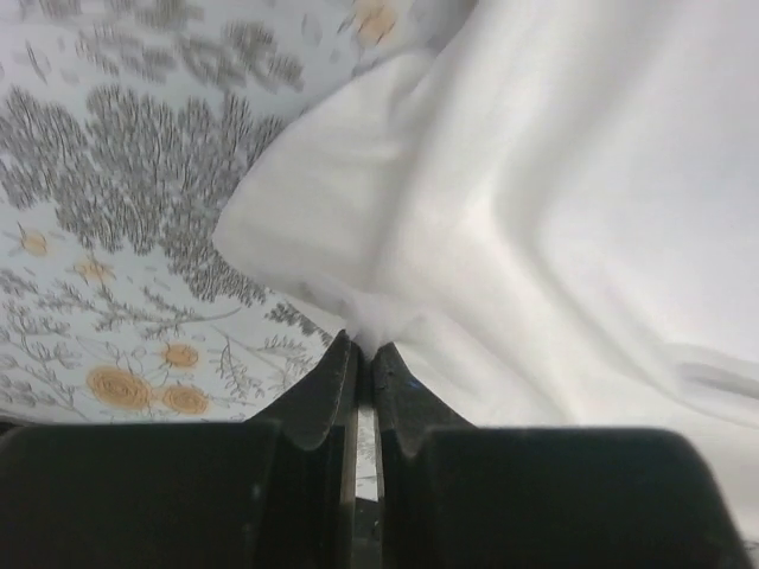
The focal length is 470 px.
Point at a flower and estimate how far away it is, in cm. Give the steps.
Pixel: (114, 385)
Edges: (87, 377), (148, 398)
Size in the image = sqrt((148 - 87)^2 + (398 - 377)^2) = 65 px
True size ≈ 3.9 cm
Depth = focal length * true size / size in the image = 470 * 3.9 / 65 = 28.2 cm
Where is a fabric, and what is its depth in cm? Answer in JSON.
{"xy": [536, 212], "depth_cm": 19.6}
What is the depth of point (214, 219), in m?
0.216
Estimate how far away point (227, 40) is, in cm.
17.1
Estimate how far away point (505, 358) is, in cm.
24.1
